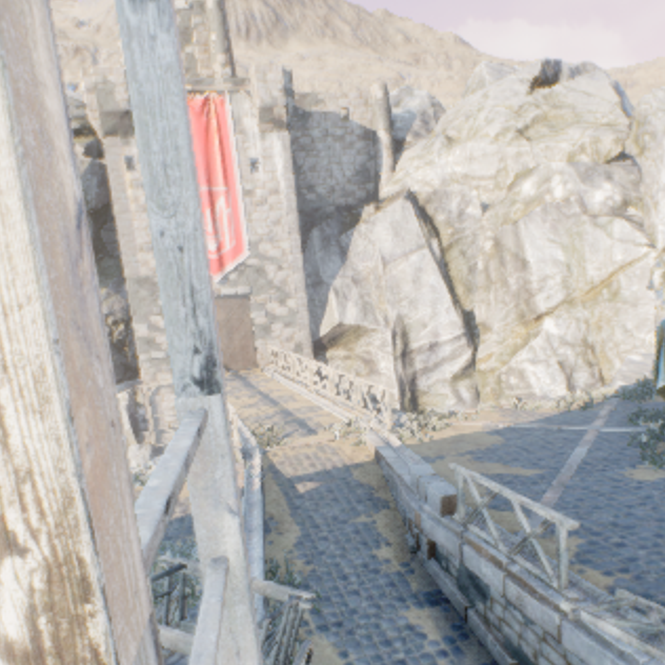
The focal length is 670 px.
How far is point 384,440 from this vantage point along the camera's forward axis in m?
17.5

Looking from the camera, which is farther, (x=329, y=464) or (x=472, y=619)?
(x=329, y=464)

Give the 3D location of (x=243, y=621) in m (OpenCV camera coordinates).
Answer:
(-0.52, 1.69, 3.72)

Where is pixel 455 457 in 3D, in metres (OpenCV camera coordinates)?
(2.93, 3.04, 15.74)

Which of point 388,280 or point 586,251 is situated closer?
point 586,251

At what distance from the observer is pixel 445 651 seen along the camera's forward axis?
395 inches

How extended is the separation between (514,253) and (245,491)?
24239mm

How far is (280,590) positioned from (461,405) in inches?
1138

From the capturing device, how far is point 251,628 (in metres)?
3.72

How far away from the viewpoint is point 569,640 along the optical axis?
780 centimetres

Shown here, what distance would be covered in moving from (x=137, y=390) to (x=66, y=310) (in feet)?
121

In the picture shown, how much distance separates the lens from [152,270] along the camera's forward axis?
113 ft

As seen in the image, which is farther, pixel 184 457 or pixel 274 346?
pixel 274 346

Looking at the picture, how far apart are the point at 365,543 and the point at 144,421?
970 inches

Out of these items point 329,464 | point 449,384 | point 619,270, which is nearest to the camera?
point 329,464

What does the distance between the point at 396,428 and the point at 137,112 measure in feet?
51.0

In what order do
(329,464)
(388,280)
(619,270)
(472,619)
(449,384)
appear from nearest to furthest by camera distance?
1. (472,619)
2. (329,464)
3. (619,270)
4. (449,384)
5. (388,280)

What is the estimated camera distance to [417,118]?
42.0 meters

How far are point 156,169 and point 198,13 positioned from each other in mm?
40241

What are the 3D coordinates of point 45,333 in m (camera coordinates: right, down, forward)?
(-0.37, 0.01, 0.87)

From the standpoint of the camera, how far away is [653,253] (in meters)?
29.8

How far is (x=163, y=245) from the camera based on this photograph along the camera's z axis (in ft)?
11.6

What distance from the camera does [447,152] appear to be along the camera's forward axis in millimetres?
38960
